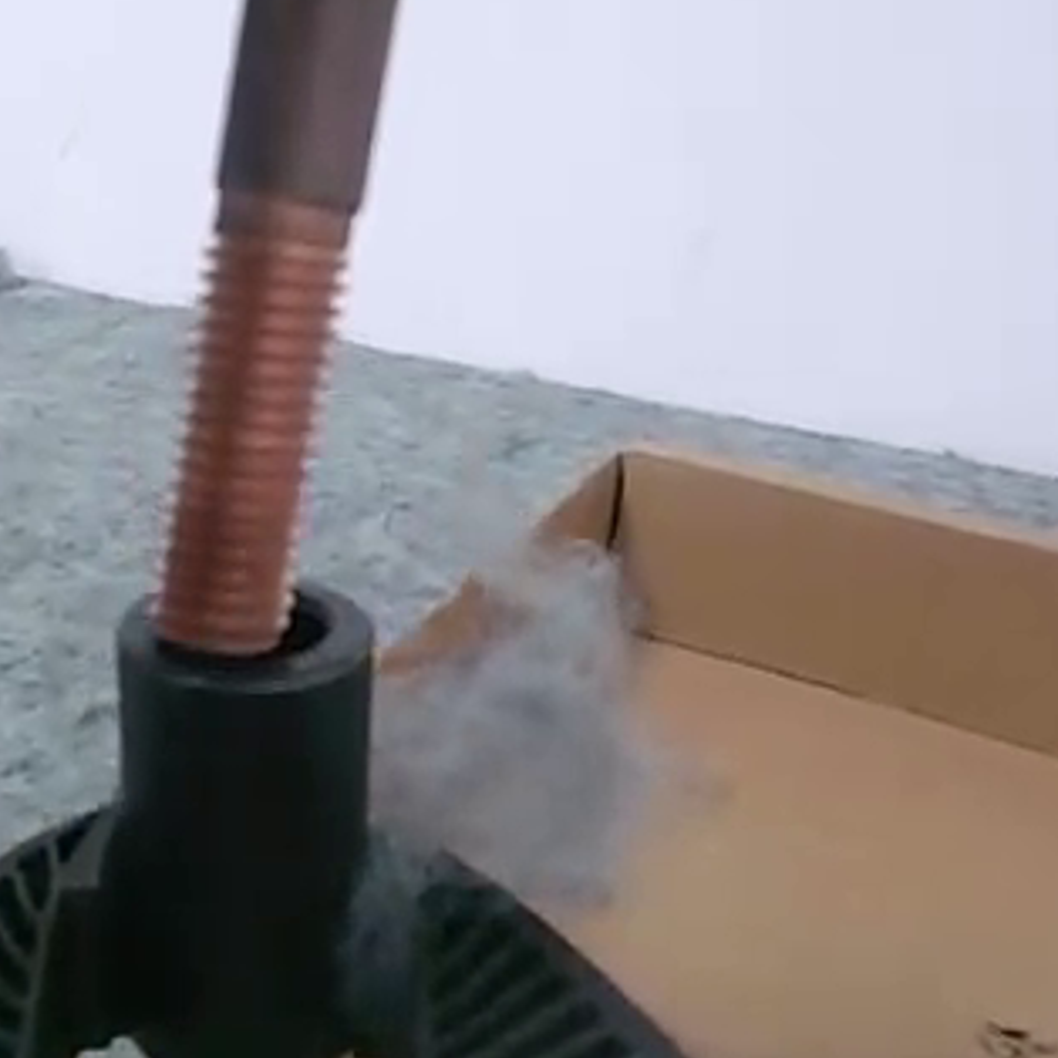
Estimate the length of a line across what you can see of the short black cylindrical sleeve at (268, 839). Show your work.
True span ≈ 1.9 cm
Edges: (112, 826), (364, 848)
Apparent span = sqrt((364 - 112)^2 + (848 - 826)^2) = 253 px
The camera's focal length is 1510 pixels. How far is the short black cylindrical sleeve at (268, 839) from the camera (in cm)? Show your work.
Depth = focal length * true span / apparent span = 1510 * 1.9 / 253 = 11.3 cm
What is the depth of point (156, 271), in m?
0.595
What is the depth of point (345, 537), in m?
0.411
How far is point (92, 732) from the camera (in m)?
0.290
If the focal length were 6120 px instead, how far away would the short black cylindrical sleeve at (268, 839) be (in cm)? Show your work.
Depth = focal length * true span / apparent span = 6120 * 1.9 / 253 = 46.0 cm
